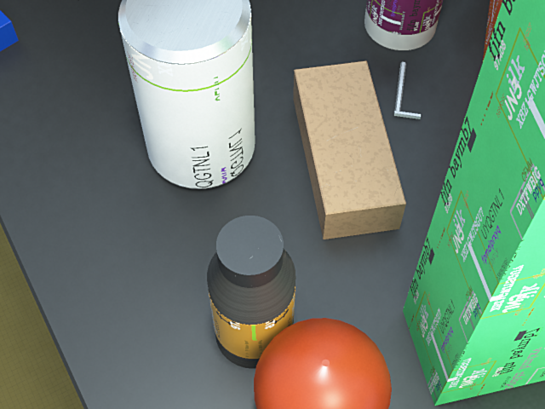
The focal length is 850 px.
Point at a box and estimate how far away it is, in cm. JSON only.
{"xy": [347, 151], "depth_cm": 48.8}
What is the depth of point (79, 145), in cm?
52.7
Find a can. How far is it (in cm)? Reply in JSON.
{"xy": [192, 86], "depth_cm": 42.3}
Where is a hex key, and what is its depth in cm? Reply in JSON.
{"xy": [400, 95], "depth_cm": 54.3}
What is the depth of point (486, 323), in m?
0.351
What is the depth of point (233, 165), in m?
0.498
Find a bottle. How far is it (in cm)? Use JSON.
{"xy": [249, 288], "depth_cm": 38.3}
